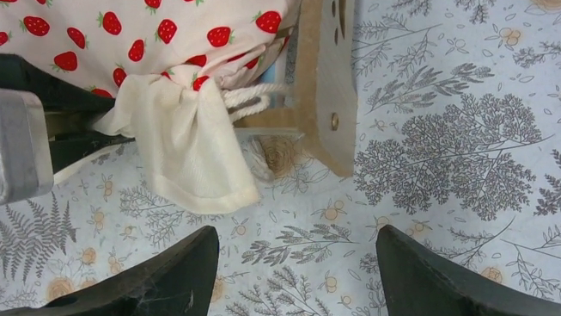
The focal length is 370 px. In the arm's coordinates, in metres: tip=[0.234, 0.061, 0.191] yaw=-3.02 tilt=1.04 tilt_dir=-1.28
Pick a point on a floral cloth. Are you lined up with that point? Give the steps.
Floral cloth: at (509, 77)
Where the gripper would land, going straight down: (360, 237)
Gap right in the picture ≈ 0.128 m
Gap up in the picture ≈ 0.131 m
Picture right, in the arm's axes = (cos(yaw), sin(yaw)) = (cos(-3.02), sin(-3.02)) = (-0.993, -0.121)
Picture up, in the arm's axes = (-sin(yaw), cos(yaw)) = (0.121, -0.993)
Move = gap right × picture right + gap up × picture up = 0.128 × (-0.993, -0.121) + 0.131 × (0.121, -0.993) = (-0.111, -0.146) m
Target = tip + move = (0.234, 0.061) + (-0.111, -0.146) = (0.123, -0.085) m
Distance to move = √((-0.111)² + (-0.146)²) = 0.183 m
Lined up (within 0.02 m)? 0.183 ≥ 0.02, so no
